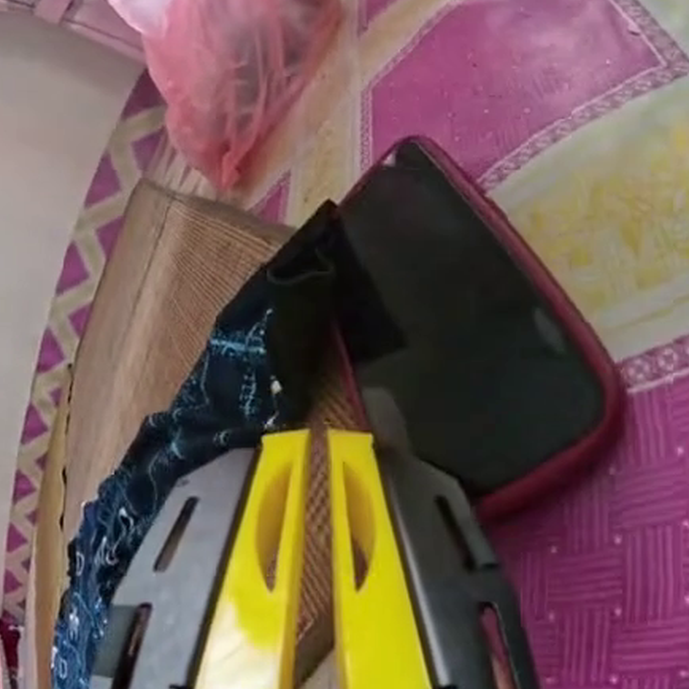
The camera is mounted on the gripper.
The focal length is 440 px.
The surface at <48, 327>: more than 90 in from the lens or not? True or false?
true
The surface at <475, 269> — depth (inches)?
Seen from the camera, the surface at <475, 269> lies at a depth of 15.3 in.
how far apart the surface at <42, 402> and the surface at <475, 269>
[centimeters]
The distance of the surface at <42, 402> from the surface at <475, 269> is about 421.5 cm.
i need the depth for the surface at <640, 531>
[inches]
The surface at <640, 531> appears at a camera distance of 9.3 in.
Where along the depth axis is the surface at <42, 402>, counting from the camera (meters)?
The surface at <42, 402> lies at roughly 3.455 m from the camera.
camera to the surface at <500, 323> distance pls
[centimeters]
Along the camera's viewing axis, the surface at <500, 323> is 35.1 cm out.
